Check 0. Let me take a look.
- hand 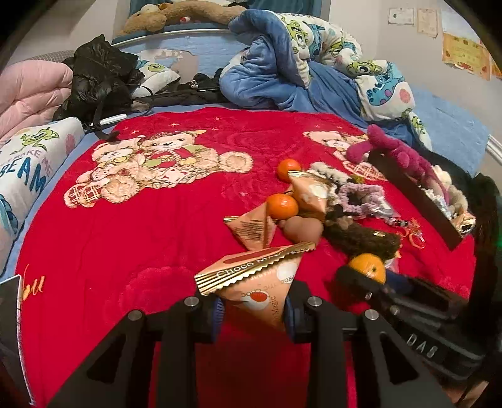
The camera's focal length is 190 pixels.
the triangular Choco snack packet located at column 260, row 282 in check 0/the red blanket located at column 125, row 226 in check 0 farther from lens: the red blanket
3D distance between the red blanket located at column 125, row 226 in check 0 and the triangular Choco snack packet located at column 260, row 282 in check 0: 18.6 centimeters
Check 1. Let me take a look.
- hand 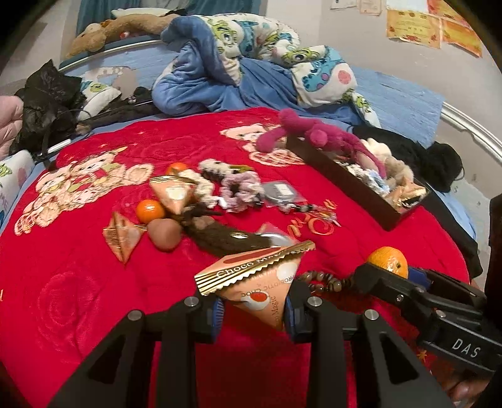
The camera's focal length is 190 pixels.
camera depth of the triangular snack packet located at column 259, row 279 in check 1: 8.2 centimeters
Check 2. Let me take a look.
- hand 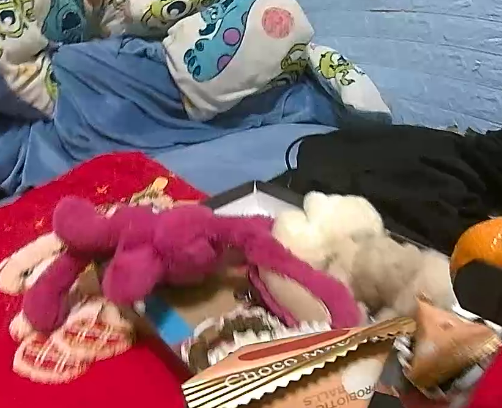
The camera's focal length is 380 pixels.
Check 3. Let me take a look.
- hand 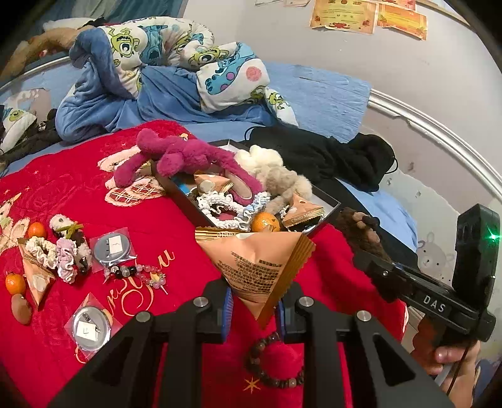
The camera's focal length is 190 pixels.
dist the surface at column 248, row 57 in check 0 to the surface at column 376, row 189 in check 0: 82.3 centimeters
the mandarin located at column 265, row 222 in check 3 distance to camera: 23.8 centimeters
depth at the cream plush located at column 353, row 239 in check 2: 27.5 centimeters
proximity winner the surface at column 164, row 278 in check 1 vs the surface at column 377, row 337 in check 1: the surface at column 377, row 337 in check 1
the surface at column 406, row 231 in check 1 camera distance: 24.8 centimeters
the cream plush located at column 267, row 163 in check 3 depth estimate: 33.4 centimeters
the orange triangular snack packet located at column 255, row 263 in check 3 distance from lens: 8.2 centimeters
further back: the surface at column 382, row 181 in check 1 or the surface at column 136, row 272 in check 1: the surface at column 382, row 181 in check 1
